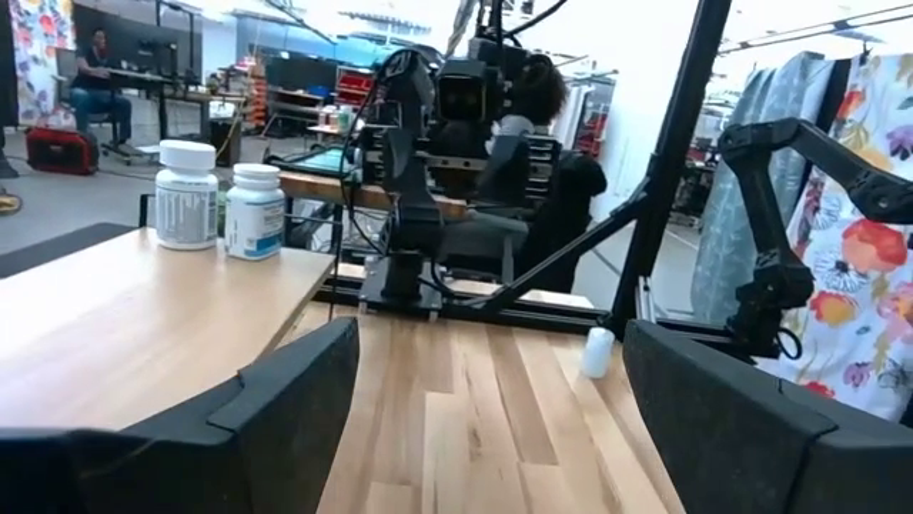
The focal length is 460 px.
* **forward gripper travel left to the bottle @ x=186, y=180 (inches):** 10.9
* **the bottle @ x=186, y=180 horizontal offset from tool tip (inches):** 9.2 to the left
